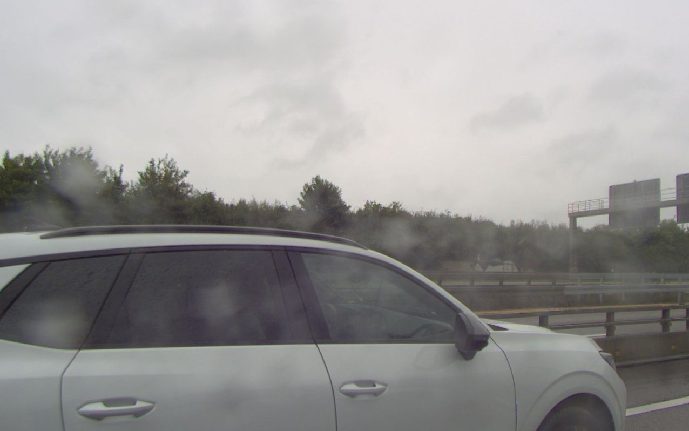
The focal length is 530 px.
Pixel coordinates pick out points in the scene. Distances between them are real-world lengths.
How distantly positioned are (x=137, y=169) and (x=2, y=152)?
337 inches

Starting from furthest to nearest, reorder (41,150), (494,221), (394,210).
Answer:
1. (494,221)
2. (394,210)
3. (41,150)

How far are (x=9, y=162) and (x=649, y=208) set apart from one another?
2072 inches

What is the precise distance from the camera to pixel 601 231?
209ft

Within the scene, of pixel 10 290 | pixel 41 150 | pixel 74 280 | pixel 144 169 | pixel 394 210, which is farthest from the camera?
pixel 394 210

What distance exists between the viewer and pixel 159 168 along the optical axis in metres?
38.3

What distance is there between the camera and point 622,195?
53773mm

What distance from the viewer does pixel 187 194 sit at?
132ft

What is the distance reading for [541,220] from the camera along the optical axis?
196ft

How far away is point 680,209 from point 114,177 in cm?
4747

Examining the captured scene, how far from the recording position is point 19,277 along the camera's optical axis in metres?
1.79

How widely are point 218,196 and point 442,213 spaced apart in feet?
68.8

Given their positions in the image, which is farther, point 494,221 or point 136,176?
point 494,221

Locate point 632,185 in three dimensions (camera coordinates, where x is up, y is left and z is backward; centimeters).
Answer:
(273, -2799, -5284)

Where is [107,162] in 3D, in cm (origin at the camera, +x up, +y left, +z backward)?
(346, 1637, -3656)

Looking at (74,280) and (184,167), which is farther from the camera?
(184,167)

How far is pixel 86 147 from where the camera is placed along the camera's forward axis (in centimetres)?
3401

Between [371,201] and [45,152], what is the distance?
2610 centimetres

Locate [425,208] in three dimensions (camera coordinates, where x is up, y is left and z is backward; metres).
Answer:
(0.68, -8.19, -54.34)

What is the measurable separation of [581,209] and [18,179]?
50.3m

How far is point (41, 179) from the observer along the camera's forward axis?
33.2 metres

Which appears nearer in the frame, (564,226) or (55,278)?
(55,278)

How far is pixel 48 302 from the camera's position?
1.83m
